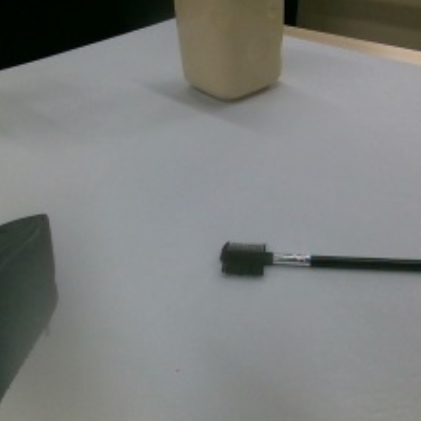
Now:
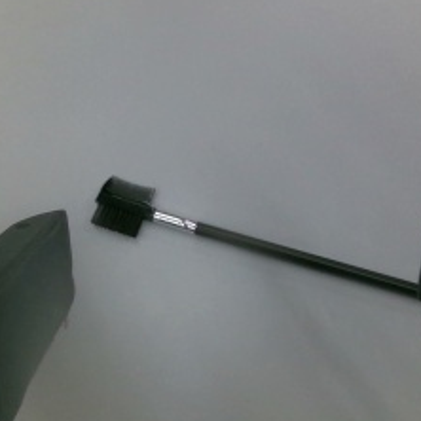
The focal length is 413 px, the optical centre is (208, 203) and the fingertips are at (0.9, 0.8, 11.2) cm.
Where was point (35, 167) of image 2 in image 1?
[161, 248]
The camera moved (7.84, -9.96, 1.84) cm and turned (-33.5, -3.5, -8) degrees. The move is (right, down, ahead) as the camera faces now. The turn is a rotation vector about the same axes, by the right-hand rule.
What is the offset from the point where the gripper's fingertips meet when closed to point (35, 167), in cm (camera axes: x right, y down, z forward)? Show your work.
Same point in image 1: (161, 248)
Lens distortion: small
With the camera's turn undone = (161, 248) rotated by (33.5, 3.5, 8) degrees = (195, -15)
Disparity in y = -15 - 167 = -182 px
Pixels from centre = -15 - 203 = -218 px
Depth = (focal length * move down - pixels from centre * move ahead) / disparity = (413 * (-9.96) - (-218) * 1.84) / (-182) = (-4113.48 - (-401.12)) / (-182) = -3712.36 / (-182) = 20.4 cm
Right of the camera = (x - centre x) * depth / focal length = (35 - 208) * 20.4 / 413 = -8.5 cm
Down from the camera = (y - centre y) * depth / focal length = (167 - 203) * 20.4 / 413 = -1.8 cm
Offset = (right, down, depth) - fingertips = (-8.5, -1.8, 20.4) - (0.9, 0.8, 11.2) = (-9.4, -2.6, 9.2) cm
Between the fingers? no
